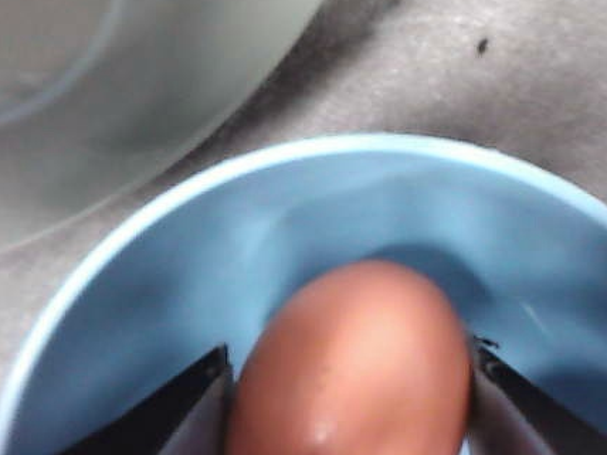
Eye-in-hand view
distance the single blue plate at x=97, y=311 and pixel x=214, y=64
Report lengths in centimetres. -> ~4.5 cm
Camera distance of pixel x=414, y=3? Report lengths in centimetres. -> The depth is 15.7 cm.
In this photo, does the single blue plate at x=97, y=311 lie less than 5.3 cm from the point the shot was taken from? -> Nope
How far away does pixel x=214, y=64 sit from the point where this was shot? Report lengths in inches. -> Looks like 4.2 in.
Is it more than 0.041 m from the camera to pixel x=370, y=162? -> Yep
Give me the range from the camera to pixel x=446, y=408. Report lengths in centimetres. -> Estimated at 10.7 cm.
